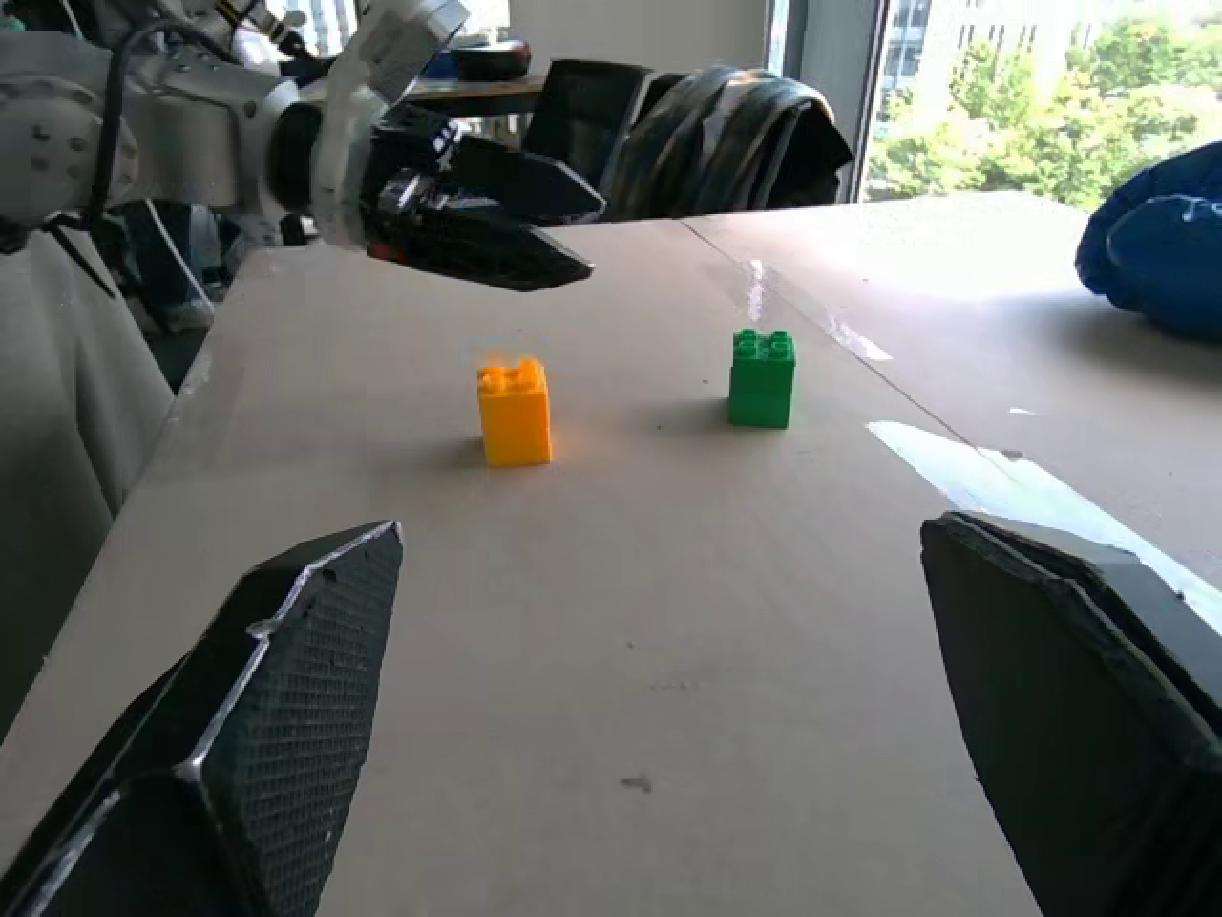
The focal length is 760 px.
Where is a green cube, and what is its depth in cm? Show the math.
Position in the image: (766, 358)
Opposite edges: (758, 426), (766, 335)
Size in pixels = √((766 − 758)² + (426 − 335)²) = 91 px
Actual size ≈ 4.6 cm
Distance from the camera = focal length × actual size ÷ size in pixels = 760 × 4.6 ÷ 91 = 38.4 cm
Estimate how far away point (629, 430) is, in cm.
38.6
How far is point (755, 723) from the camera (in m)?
0.23
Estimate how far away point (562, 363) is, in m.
0.45
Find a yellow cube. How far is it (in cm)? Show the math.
Position in the image: (516, 419)
Opposite edges: (510, 367), (520, 466)
Size in pixels = √((520 − 510)² + (466 − 367)²) = 100 px
Actual size ≈ 4.6 cm
Distance from the camera = focal length × actual size ÷ size in pixels = 760 × 4.6 ÷ 100 = 35.0 cm
